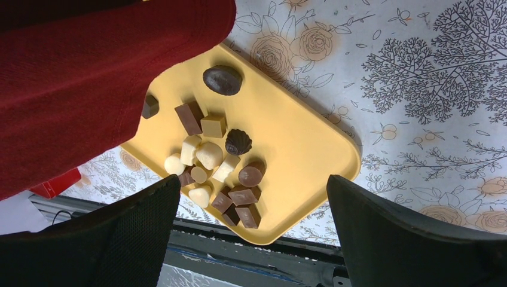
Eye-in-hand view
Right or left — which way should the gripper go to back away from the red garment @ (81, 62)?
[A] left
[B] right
[B] right

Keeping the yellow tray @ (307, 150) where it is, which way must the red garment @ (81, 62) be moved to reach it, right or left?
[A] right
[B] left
[A] right

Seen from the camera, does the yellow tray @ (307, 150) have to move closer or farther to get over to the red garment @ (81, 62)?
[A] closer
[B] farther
[A] closer

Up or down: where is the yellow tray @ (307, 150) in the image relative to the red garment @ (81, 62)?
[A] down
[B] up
[A] down

